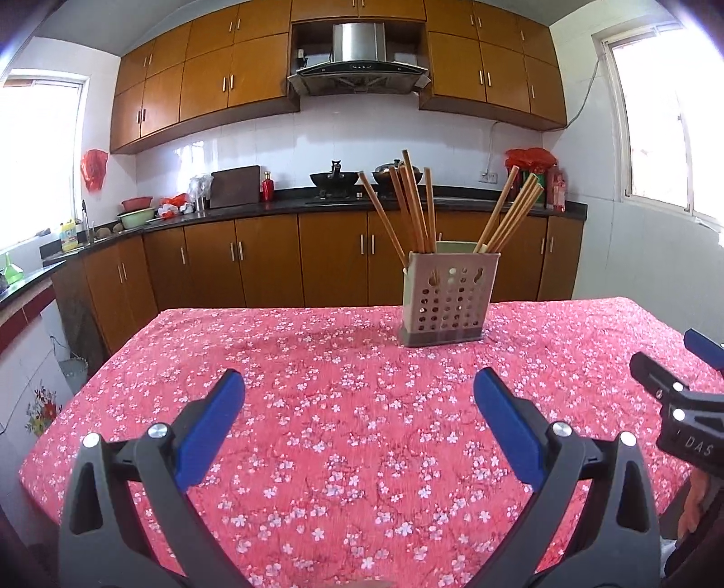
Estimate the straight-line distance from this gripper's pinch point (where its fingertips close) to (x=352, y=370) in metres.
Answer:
0.224

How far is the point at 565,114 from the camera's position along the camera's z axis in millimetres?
1327

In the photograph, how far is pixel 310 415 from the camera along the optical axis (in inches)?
10.75

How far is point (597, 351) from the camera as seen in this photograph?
1.112 feet

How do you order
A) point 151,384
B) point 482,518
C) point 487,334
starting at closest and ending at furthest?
point 482,518, point 151,384, point 487,334

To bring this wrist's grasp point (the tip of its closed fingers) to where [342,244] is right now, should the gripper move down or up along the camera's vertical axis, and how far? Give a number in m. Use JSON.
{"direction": "up", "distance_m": 0.309}

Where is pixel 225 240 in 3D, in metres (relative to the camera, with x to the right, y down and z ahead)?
(-0.785, -0.319, 1.464)

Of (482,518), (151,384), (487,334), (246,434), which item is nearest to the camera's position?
(482,518)

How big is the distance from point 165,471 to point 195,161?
244.9 cm

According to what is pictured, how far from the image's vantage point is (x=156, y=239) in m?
1.439

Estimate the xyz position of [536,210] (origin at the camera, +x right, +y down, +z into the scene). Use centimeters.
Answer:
(109.9, -52.9, 143.0)

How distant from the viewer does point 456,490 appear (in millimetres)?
181

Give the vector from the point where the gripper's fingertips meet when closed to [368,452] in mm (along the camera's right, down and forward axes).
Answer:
(7, 111, 97)

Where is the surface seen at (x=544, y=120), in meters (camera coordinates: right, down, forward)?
(1.353, -1.287, 1.402)

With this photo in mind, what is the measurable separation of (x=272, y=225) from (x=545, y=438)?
5.083ft

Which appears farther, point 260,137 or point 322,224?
point 260,137

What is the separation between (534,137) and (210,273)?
8.816 feet

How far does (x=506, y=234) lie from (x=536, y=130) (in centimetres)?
231.7

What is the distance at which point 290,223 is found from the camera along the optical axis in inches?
56.98

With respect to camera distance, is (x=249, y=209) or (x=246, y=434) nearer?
(x=246, y=434)

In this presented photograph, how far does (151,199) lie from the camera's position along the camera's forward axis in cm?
175.2

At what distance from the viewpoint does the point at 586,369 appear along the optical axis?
30.0 cm

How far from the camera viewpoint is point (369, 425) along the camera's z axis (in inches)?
10.25

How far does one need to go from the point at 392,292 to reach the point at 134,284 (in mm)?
1666

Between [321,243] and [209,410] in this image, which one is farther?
[321,243]

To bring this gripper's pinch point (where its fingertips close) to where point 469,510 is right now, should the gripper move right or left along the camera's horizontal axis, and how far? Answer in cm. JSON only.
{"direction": "right", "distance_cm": 8.7}

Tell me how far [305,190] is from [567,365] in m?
1.935
